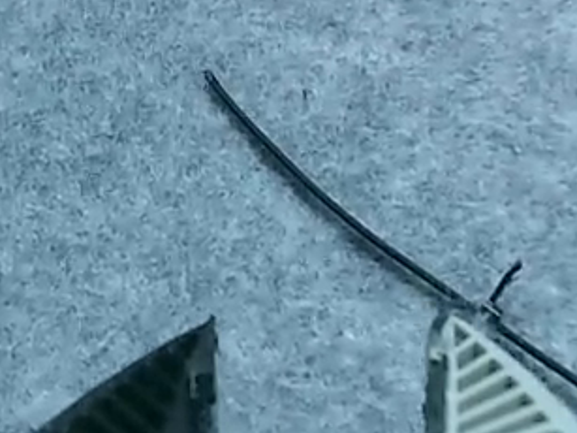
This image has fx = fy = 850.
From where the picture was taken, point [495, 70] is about 16 cm away.
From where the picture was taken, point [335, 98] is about 17 cm away.
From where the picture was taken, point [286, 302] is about 17 cm away.
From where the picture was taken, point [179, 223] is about 18 cm away.
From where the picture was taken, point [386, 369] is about 16 cm away.
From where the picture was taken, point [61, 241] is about 19 cm away.
